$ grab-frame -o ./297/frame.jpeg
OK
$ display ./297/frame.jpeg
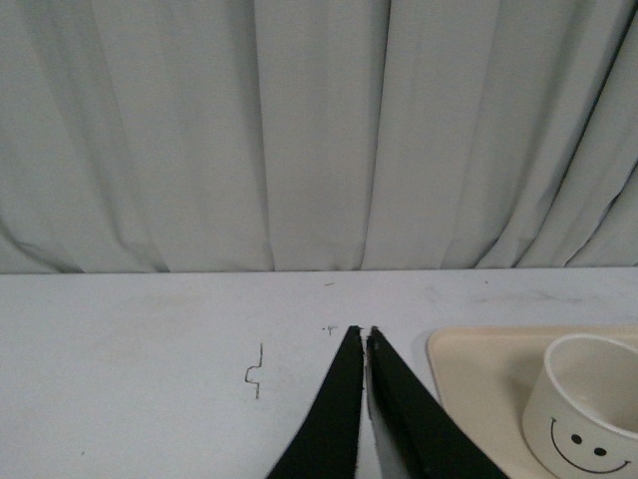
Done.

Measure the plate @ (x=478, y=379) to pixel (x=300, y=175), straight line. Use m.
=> Roughly 0.276 m
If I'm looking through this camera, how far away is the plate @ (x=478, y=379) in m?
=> Roughly 0.390 m
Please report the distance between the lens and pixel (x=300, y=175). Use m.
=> Roughly 0.430 m
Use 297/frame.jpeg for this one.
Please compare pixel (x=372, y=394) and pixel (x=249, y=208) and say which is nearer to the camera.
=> Pixel (x=372, y=394)
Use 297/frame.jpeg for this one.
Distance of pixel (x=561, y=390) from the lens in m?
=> Roughly 0.277 m
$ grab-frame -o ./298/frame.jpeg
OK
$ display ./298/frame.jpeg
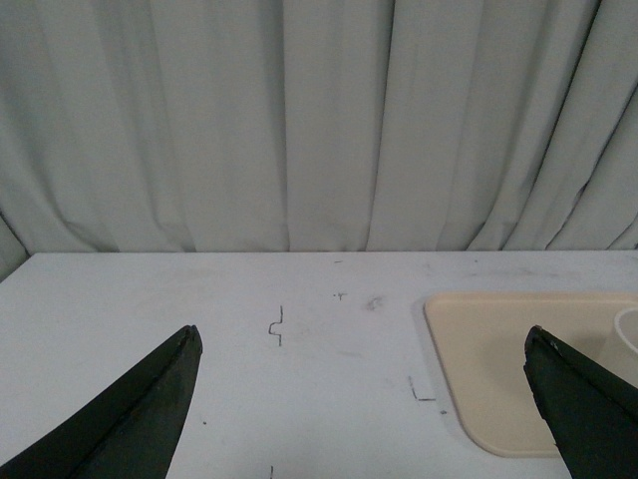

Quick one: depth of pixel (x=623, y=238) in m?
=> Roughly 0.610 m
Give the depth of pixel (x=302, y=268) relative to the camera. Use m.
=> Roughly 0.579 m
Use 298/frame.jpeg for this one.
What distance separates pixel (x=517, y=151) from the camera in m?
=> Roughly 0.508 m
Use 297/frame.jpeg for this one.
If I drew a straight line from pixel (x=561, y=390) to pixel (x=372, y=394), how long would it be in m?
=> Roughly 0.259 m
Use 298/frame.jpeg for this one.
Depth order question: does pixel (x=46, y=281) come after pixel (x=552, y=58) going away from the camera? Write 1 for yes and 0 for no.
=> 1
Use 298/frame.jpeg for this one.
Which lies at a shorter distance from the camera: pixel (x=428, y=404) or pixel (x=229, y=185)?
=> Pixel (x=428, y=404)
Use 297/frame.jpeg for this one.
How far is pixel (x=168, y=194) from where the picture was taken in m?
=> Roughly 0.445 m
